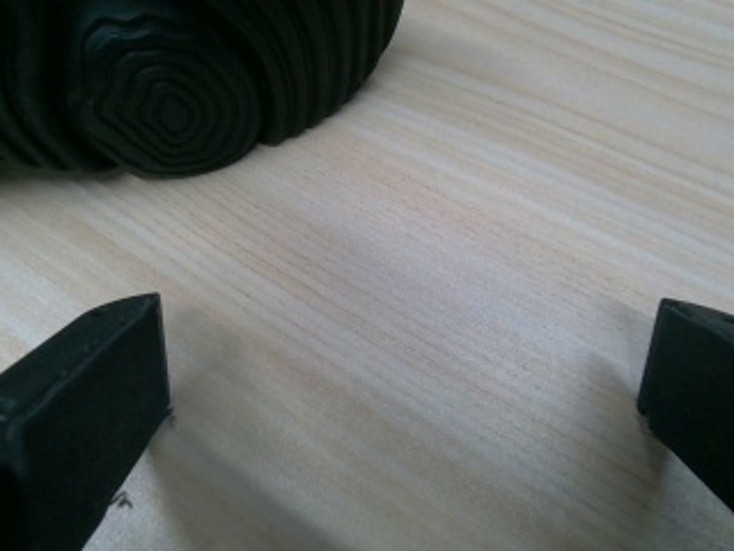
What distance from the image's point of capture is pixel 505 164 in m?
0.13

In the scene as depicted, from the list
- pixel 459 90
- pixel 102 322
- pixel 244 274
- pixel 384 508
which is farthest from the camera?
pixel 459 90

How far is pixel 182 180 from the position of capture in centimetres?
12.3

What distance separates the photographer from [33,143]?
0.10 meters

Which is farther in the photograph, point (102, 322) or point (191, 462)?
point (191, 462)

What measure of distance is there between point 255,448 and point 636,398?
0.08 m

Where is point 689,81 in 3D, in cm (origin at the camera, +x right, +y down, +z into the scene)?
(8.9, -5.3, 13.9)

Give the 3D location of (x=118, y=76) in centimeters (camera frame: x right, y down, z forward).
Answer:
(-4.7, -3.7, 9.2)

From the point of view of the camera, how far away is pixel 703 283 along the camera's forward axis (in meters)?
0.11

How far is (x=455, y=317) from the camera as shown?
108 millimetres

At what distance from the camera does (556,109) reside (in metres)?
0.13

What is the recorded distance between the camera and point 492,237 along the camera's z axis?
117mm

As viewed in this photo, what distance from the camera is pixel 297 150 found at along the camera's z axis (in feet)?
0.42

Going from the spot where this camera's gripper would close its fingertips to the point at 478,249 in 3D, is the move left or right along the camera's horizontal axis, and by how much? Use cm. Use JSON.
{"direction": "right", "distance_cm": 2.0}

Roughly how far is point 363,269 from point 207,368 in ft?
0.13

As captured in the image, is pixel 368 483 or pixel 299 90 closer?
pixel 368 483

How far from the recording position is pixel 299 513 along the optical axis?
0.297ft

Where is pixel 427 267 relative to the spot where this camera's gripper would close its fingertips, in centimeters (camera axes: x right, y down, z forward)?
(0.8, -0.8, 0.0)

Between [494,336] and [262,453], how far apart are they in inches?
2.07

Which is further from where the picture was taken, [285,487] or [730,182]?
[730,182]

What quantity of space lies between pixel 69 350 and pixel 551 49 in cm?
14.3

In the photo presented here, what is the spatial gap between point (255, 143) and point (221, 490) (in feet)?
0.27

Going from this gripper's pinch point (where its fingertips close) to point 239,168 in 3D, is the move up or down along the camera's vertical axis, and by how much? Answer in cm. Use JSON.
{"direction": "up", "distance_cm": 3.3}

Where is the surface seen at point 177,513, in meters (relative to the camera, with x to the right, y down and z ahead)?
(-0.035, 0.044, 0.090)

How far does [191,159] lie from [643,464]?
11.4 centimetres

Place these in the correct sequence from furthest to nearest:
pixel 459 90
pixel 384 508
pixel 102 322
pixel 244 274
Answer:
pixel 459 90, pixel 244 274, pixel 384 508, pixel 102 322

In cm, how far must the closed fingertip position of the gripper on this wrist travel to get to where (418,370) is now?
1.7
